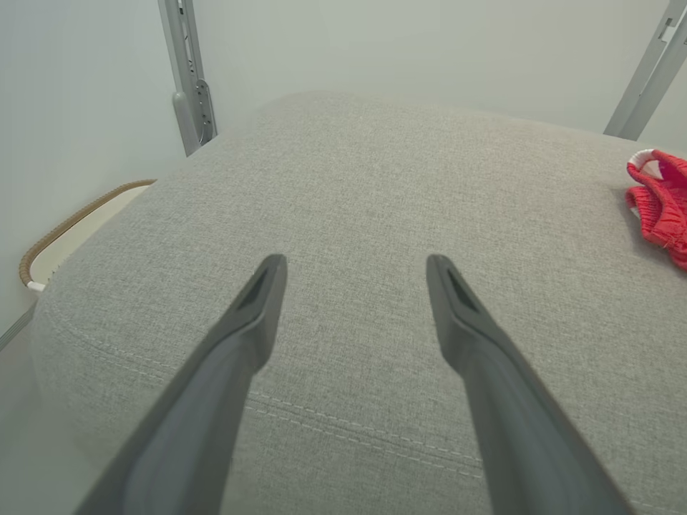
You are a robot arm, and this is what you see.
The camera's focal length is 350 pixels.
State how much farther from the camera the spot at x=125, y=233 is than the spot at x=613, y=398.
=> 3.0 inches
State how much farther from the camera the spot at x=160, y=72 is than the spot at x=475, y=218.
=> 16.4 inches
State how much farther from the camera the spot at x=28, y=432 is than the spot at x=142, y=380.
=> 10.3 inches
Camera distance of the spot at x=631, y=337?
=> 8.3 inches
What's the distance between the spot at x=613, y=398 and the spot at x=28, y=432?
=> 26.5 inches
